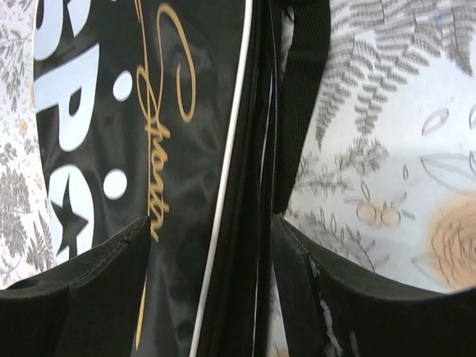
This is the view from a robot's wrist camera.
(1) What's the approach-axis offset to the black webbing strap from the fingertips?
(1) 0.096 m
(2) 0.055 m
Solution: 1
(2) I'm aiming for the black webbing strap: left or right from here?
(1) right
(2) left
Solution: 1
